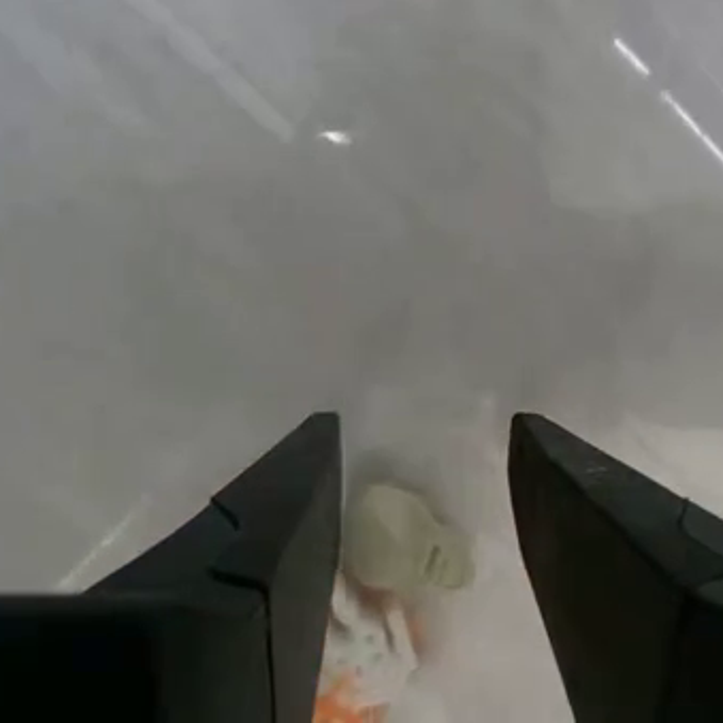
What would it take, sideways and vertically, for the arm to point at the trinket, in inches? left 0.2 inches, down 0.8 inches
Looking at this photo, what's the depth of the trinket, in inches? 4.7 inches
